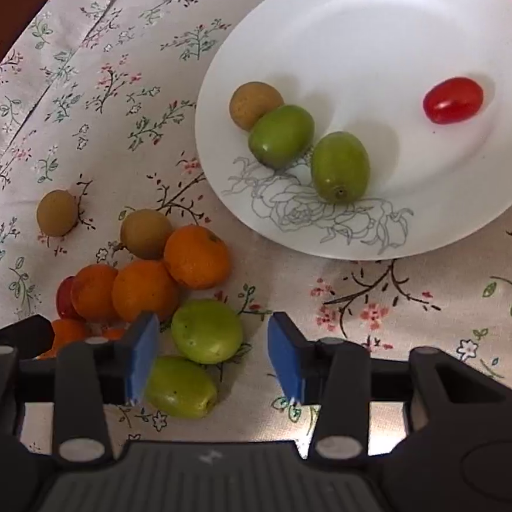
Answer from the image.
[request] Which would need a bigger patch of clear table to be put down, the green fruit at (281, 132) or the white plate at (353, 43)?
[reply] the white plate
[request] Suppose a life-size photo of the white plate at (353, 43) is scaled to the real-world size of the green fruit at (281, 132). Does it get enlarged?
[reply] no
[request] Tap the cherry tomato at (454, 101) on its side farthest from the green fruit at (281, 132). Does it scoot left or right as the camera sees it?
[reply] left
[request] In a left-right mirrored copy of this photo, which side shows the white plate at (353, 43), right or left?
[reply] left
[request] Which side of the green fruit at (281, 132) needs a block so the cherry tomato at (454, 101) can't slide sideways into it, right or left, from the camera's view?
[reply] right
